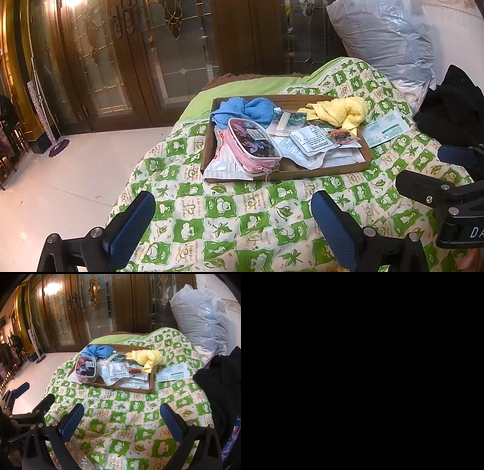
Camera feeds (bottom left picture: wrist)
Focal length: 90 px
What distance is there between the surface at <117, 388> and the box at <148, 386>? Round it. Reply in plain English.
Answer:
As the crow flies, the surface at <117, 388> to the box at <148, 386> is 10 centimeters.
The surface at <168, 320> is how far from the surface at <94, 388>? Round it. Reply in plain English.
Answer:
The surface at <94, 388> and the surface at <168, 320> are 109 centimeters apart.
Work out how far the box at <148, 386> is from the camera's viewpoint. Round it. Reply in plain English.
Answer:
The range from the camera to the box at <148, 386> is 29 centimeters.
